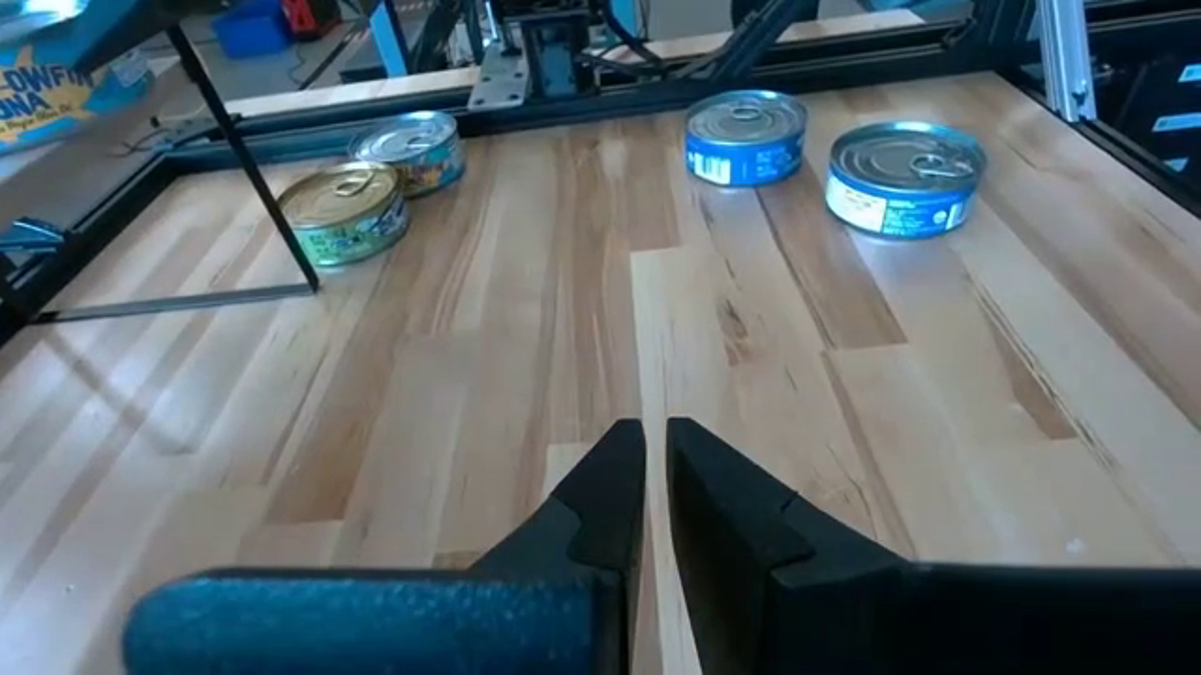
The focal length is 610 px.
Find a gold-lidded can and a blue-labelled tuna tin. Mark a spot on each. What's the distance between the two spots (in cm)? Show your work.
Gold-lidded can: at (344, 207), depth ≈ 40.2 cm
Blue-labelled tuna tin: at (744, 130), depth ≈ 41.1 cm
Difference in the image plane ≈ 27.3 cm
Depth difference = 41.1 − 40.2 = 0.9 cm
Straight-line distance = √(difference in the image plane² + depth difference²) = √(27.3² + 0.9²) = 27.3 cm
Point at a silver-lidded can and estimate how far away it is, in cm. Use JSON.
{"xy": [415, 143], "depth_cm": 46.2}
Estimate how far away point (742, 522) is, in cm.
6.7
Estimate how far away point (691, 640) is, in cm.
20.6
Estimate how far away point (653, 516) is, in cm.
24.3
